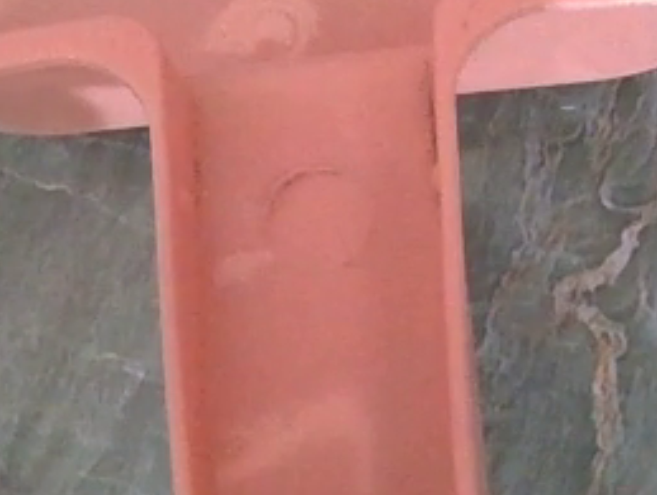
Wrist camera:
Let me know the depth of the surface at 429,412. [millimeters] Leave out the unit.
85

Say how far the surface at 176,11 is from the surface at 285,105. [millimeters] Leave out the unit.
36

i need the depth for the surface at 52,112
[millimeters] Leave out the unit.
105

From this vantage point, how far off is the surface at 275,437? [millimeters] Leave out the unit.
86

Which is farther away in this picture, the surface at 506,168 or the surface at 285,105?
surface at 506,168

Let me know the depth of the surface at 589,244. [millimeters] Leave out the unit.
124

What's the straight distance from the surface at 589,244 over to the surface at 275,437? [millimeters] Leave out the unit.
56

